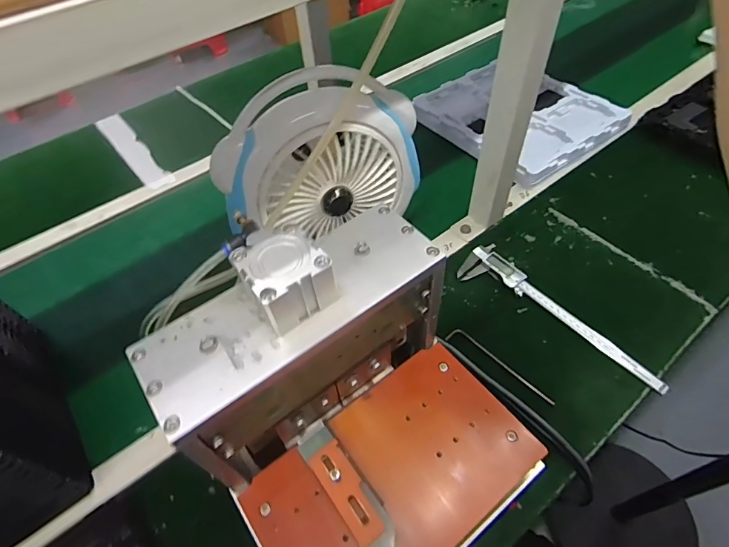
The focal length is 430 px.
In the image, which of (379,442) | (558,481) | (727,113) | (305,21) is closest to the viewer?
(727,113)

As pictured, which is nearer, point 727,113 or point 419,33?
point 727,113

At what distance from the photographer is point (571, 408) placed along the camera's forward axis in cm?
49.1

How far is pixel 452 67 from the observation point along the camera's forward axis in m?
0.910

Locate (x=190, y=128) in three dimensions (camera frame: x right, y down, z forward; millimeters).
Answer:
(-366, -305, 899)

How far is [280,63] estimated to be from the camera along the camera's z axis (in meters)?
1.088

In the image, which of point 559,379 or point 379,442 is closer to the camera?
point 379,442

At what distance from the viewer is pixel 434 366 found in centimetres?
41.4

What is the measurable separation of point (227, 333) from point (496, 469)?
0.244m

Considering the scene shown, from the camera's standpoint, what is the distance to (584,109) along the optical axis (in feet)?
2.638

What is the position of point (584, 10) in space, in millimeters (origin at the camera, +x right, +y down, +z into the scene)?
(594, -711, 1154)

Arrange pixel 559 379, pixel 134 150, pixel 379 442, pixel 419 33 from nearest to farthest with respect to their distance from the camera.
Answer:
pixel 379 442 < pixel 559 379 < pixel 134 150 < pixel 419 33

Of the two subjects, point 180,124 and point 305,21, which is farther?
point 180,124

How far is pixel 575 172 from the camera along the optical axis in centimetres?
74.7

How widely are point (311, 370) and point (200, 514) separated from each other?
0.889ft

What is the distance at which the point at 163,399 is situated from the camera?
0.270 meters

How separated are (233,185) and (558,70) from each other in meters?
0.725

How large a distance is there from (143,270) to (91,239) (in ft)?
0.322

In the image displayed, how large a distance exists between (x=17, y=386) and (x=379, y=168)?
0.470 m

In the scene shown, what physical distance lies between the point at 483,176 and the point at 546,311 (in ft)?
0.667

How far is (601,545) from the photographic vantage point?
94.8cm

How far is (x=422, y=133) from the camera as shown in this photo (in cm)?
85.0

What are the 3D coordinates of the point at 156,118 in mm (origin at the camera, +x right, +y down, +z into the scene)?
(-445, -331, 917)
